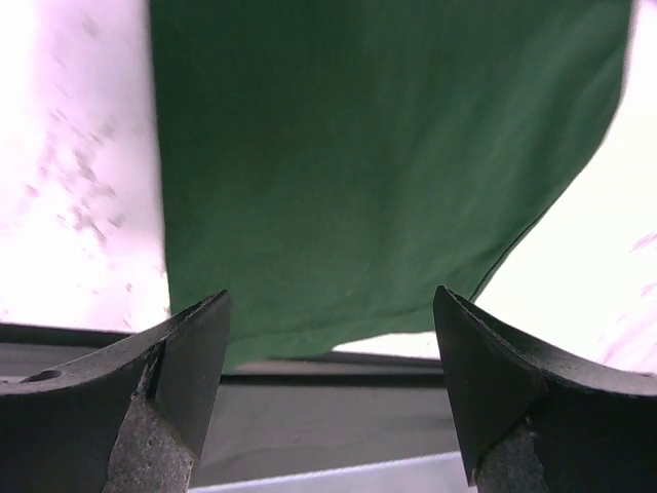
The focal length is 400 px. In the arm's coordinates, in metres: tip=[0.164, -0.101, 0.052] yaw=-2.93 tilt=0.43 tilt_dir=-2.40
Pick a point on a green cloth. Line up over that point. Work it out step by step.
Green cloth: at (363, 151)
Spot straight below the gripper: (293, 232)
Error right in the picture: about 0.032 m
Error up in the picture: about 0.034 m
Picture right, in the arm's axes = (cos(yaw), sin(yaw)) = (cos(-2.93), sin(-2.93)) = (-0.978, -0.210)
Picture up, in the arm's axes = (-sin(yaw), cos(yaw)) = (0.210, -0.978)
Move = error right * picture right + error up * picture up = 0.032 * (-0.978, -0.210) + 0.034 * (0.210, -0.978) = (-0.024, -0.040) m
New position = tip + move = (0.164, -0.101) + (-0.024, -0.040) = (0.140, -0.141) m
Distance to move = sqrt((-0.024)^2 + (-0.040)^2) = 0.047 m
Already lined up (within 0.02 m)? 0.047 >= 0.02, so no
